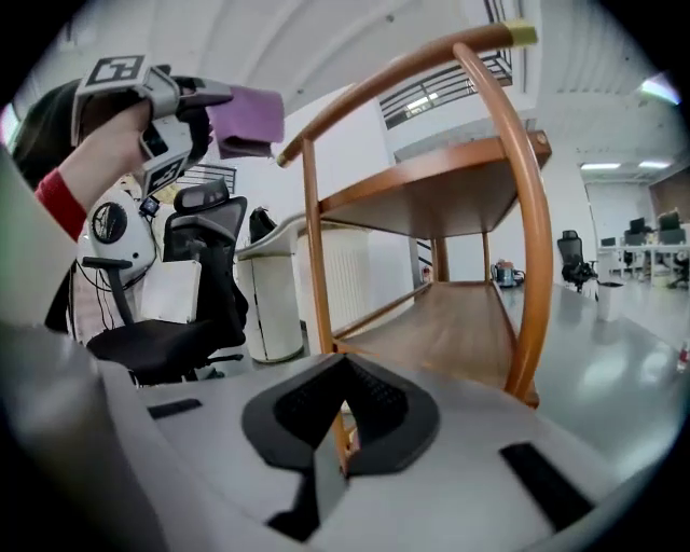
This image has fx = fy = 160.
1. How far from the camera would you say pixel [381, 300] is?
0.903 meters
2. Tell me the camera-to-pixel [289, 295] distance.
1.020 meters
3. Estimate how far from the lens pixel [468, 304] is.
0.367 meters
